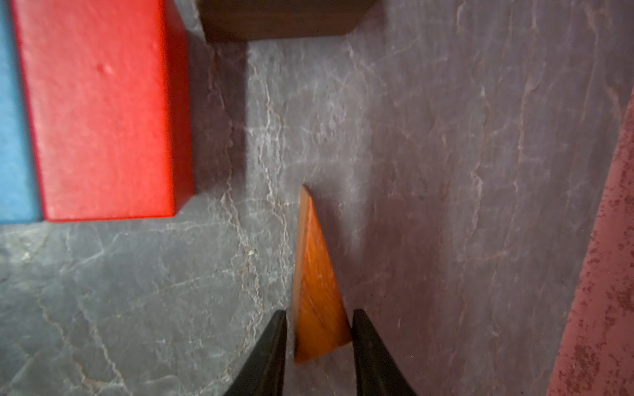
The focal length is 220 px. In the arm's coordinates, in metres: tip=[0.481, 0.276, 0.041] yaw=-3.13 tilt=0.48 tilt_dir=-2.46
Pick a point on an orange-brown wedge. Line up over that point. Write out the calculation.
Orange-brown wedge: at (320, 318)
Going straight down, the gripper lands at: (314, 320)
Offset right in the picture ≈ -0.002 m
Offset up in the picture ≈ 0.010 m
Picture right, in the arm's axes = (cos(yaw), sin(yaw)) = (cos(-3.13), sin(-3.13)) = (-1.000, -0.012)
Picture up, in the arm's axes = (-sin(yaw), cos(yaw)) = (0.012, -1.000)
Move = offset right * picture right + offset up * picture up = -0.002 * (-1.000, -0.012) + 0.010 * (0.012, -1.000) = (0.002, -0.010) m
New position = tip + move = (0.481, 0.276) + (0.002, -0.010) = (0.483, 0.266) m
Distance to move = sqrt(0.002^2 + (-0.010)^2) = 0.010 m
Lined up to begin with (within 0.02 m)? 0.010 < 0.02, so yes
